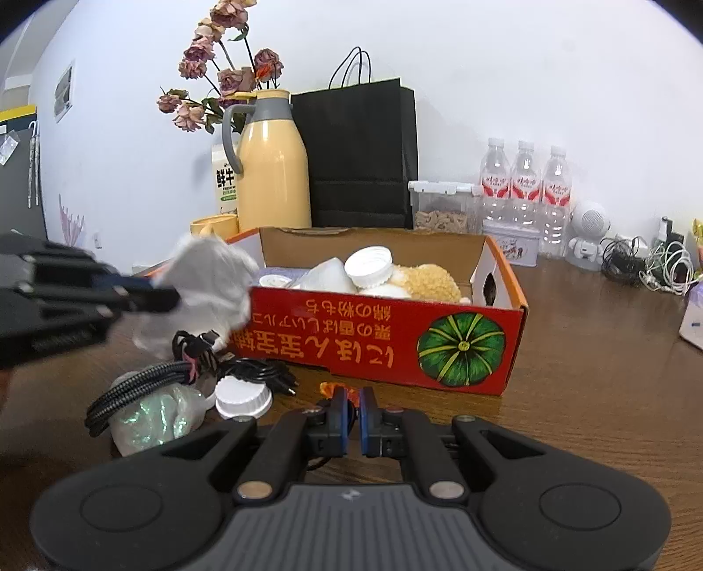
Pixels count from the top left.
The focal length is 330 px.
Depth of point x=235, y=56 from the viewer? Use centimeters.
65.6 cm
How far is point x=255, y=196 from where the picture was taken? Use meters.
0.530 m
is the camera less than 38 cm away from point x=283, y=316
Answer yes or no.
yes
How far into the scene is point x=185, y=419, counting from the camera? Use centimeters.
16.3 cm
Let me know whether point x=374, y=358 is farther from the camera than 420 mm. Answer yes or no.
no
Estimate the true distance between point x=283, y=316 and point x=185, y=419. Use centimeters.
10.5 cm
